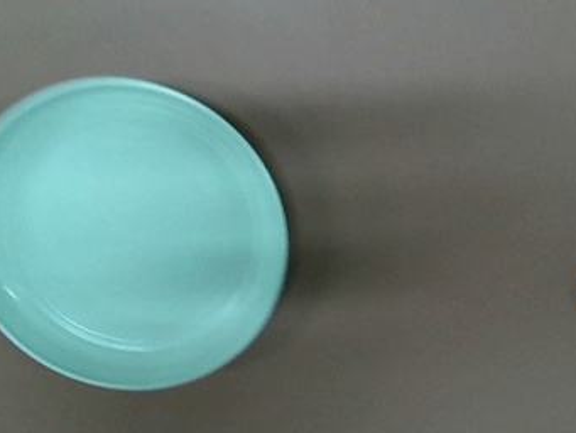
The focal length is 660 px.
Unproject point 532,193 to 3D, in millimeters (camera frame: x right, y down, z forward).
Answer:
(154, -14, 410)

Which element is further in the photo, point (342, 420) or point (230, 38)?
point (342, 420)

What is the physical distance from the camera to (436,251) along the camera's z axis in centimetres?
42.1

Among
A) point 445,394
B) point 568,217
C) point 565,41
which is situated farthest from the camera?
point 445,394

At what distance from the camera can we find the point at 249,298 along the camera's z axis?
16.44 inches

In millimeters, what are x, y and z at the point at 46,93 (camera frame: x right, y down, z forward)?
(-138, -70, 373)

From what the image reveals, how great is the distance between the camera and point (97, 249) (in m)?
0.422

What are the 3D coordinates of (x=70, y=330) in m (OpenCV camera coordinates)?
(-0.144, 0.075, 0.434)

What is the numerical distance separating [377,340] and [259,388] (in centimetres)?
8.8

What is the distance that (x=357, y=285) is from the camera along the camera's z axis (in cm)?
42.9

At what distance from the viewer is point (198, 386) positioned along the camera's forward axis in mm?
453

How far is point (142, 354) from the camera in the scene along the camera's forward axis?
17.11 inches

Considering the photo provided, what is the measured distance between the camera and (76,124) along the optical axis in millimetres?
397

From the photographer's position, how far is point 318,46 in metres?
0.387

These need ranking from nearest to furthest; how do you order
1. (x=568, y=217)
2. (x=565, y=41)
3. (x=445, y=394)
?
(x=565, y=41), (x=568, y=217), (x=445, y=394)

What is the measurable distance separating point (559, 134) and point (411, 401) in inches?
8.01

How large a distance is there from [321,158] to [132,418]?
0.227m

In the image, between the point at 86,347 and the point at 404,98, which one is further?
the point at 86,347

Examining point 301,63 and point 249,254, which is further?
point 249,254

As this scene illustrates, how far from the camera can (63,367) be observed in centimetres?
42.4

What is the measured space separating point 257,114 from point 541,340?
242mm

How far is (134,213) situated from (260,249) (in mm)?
83

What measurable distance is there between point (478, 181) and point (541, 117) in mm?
54
